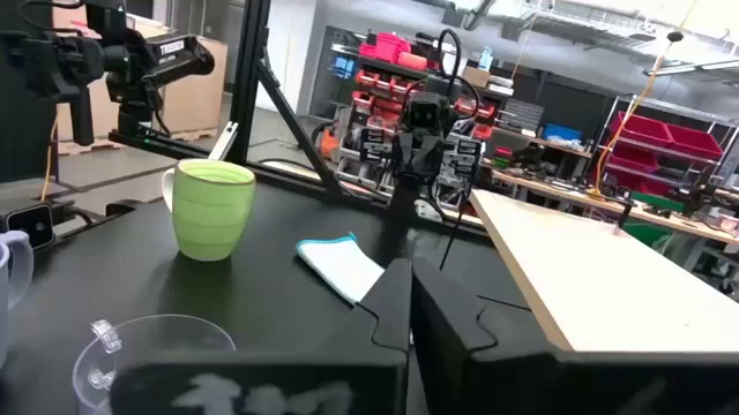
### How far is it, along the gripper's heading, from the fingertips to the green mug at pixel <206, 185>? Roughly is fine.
Approx. 29 cm.

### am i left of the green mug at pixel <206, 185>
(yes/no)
No.

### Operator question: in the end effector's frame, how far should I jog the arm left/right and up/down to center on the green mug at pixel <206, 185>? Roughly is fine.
Left: 20 cm / down: 7 cm.

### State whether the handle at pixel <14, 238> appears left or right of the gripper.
Left.

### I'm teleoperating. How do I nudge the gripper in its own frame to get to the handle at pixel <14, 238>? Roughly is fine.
Left: 26 cm / down: 6 cm / forward: 14 cm.

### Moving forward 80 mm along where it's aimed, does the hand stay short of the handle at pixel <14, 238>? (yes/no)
Yes.

